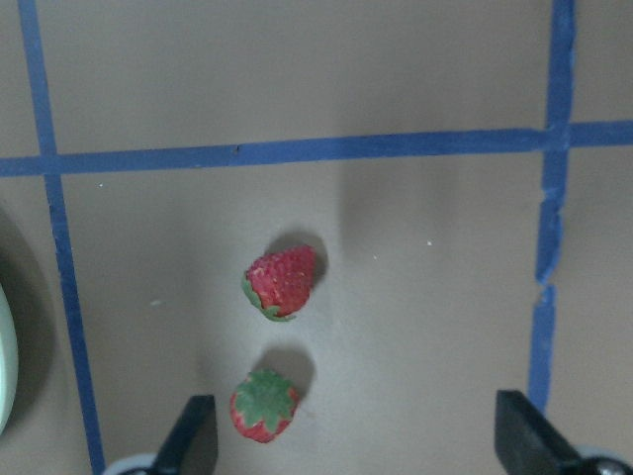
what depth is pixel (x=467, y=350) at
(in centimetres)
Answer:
21.3 centimetres
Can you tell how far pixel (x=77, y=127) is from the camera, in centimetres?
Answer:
22.5 centimetres
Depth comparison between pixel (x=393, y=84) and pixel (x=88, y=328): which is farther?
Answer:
Pixel (x=88, y=328)
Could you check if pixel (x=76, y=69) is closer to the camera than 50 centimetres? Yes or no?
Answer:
Yes
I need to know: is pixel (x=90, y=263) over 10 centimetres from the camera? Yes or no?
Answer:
Yes
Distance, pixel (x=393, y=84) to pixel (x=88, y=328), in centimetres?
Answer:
20.0 centimetres
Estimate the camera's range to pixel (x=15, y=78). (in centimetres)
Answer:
22.5 centimetres
